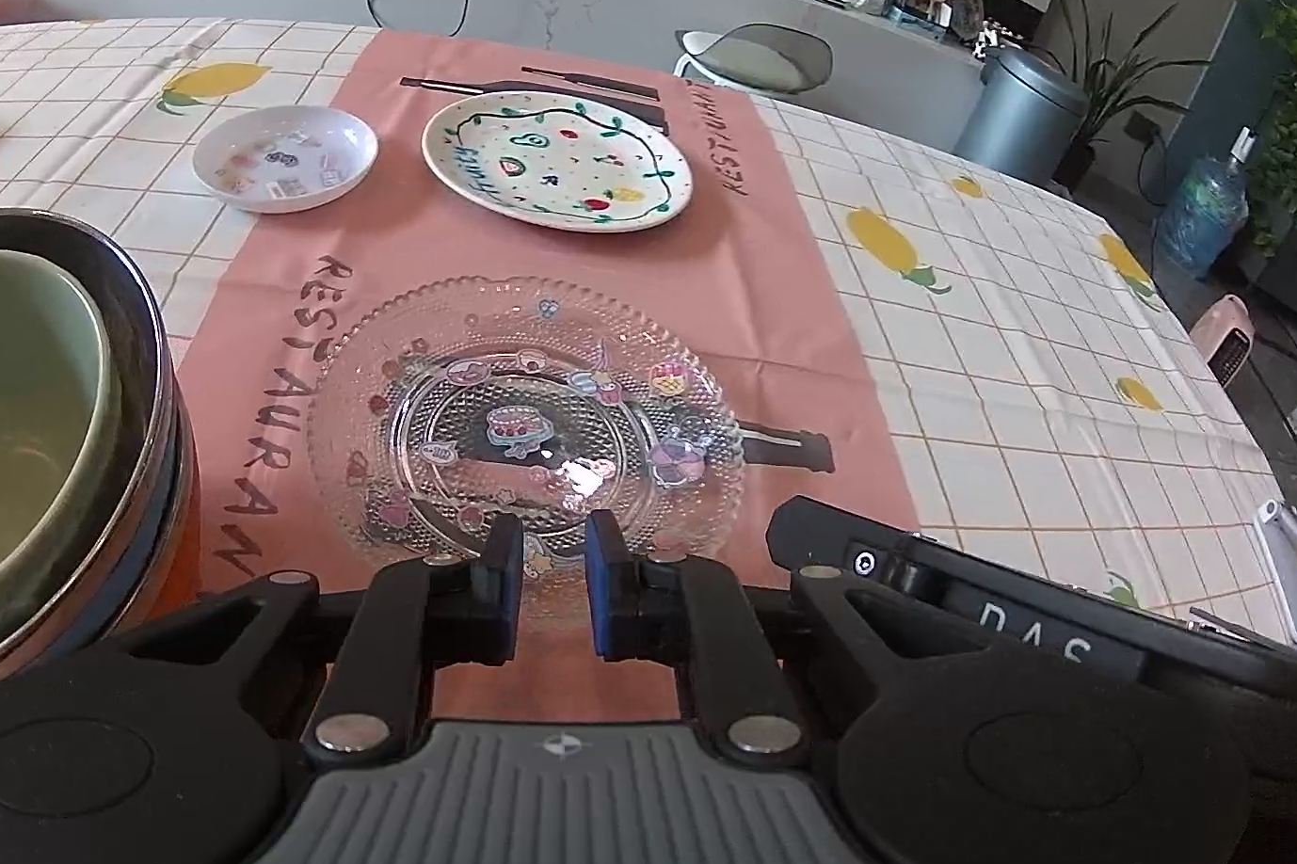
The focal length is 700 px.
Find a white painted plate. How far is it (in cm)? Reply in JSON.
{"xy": [544, 159], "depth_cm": 37.4}
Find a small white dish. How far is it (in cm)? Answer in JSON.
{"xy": [277, 159], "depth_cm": 33.7}
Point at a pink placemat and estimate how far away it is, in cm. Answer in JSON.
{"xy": [737, 279], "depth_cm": 34.0}
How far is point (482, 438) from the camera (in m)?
0.246
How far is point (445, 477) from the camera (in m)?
0.231
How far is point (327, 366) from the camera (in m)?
0.254
